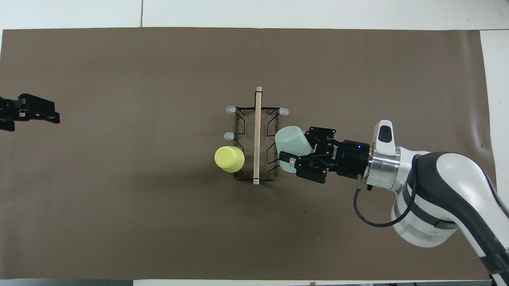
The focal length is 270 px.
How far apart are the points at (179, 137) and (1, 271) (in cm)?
64.9
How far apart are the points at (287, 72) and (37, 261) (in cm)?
95.6
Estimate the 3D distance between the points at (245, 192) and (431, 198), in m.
0.55
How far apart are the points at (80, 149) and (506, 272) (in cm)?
100.1
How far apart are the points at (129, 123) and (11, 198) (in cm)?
42.4
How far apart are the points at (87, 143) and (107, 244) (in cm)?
31.3
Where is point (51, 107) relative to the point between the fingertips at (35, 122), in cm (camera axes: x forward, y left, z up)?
-5.0, -7.0, 2.4
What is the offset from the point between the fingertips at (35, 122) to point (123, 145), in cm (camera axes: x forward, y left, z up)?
31.0, -2.6, -5.0
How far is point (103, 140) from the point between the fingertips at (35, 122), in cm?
31.6
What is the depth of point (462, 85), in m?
0.88
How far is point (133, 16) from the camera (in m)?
0.91
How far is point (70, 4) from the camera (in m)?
0.92
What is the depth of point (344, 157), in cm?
52.4
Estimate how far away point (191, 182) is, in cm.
84.3
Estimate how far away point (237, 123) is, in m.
0.87
